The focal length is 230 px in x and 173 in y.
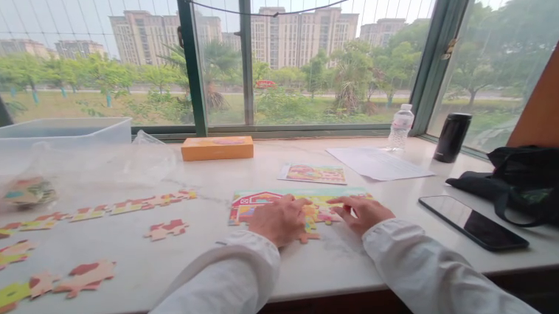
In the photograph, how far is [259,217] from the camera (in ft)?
1.290

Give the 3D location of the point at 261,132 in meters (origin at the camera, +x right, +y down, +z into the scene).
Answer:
(-0.079, -0.141, 0.990)

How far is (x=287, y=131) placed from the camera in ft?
3.358

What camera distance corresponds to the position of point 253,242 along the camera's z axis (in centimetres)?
33.5

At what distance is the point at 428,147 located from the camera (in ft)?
3.773

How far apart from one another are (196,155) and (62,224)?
363 mm

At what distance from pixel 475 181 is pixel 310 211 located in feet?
1.364

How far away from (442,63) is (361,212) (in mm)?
970

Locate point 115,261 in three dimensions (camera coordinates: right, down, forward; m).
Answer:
(-0.241, 0.202, 0.360)

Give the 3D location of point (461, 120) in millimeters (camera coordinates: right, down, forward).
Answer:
(561, -152, 713)

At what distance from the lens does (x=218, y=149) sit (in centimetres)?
74.3

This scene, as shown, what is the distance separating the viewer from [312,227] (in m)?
0.441

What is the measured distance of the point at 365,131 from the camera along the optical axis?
1067 millimetres

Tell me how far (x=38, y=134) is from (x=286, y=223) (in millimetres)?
927

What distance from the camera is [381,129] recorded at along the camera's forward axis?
1.093 metres

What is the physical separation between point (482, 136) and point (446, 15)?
0.610 m

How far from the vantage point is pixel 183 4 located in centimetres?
66.8
